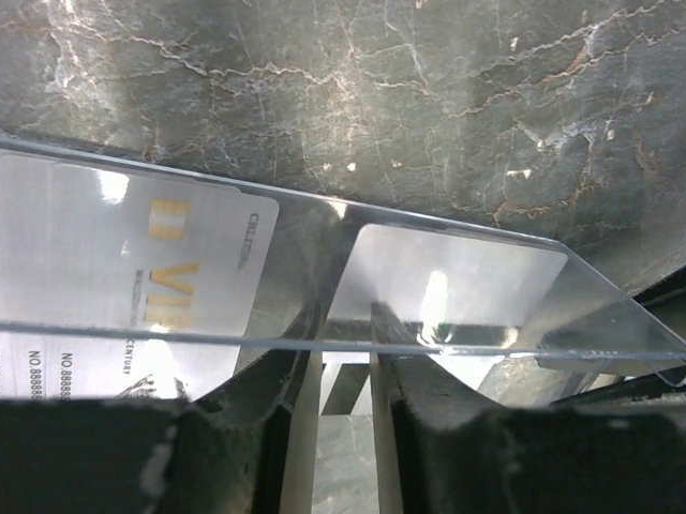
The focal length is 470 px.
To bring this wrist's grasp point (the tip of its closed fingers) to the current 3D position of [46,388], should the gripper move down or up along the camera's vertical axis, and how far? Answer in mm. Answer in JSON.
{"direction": "down", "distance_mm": 22}

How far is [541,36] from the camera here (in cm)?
12.6

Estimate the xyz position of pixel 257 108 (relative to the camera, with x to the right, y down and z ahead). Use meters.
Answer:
(-0.021, -0.037, 0.117)

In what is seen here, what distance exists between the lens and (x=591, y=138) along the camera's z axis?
15.0 centimetres

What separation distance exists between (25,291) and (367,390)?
0.12 meters

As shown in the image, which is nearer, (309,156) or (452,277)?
(309,156)

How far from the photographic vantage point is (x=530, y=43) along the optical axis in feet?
0.41

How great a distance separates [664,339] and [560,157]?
71 mm

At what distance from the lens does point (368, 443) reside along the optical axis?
0.704 ft

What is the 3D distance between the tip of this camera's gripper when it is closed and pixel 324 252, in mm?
22

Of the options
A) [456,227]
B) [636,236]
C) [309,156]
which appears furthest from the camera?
[636,236]

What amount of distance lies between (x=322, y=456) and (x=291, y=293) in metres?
0.10

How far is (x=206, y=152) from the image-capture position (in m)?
0.12

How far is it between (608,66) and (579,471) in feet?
0.47

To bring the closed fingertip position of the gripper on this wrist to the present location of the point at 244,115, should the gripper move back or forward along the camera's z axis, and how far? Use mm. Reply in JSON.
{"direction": "back", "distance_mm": 32}

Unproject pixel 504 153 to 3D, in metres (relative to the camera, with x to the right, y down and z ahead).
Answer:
(0.051, -0.032, 0.145)

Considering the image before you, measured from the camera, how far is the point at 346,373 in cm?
17.6

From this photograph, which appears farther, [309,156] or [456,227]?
[456,227]

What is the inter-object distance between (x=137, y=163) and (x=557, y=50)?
0.12 meters

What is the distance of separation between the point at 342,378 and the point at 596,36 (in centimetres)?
13.9

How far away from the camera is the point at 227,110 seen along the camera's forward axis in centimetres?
11.5

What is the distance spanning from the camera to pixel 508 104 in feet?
0.44

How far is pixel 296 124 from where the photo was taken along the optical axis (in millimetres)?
122

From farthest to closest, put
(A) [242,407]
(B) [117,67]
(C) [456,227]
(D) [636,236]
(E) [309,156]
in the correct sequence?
(D) [636,236] → (C) [456,227] → (E) [309,156] → (B) [117,67] → (A) [242,407]

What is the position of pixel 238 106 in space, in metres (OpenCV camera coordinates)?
(-0.026, -0.037, 0.115)

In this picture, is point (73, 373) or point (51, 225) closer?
point (51, 225)

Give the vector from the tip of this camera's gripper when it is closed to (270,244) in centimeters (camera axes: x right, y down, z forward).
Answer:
(-2.2, -2.3, -1.2)
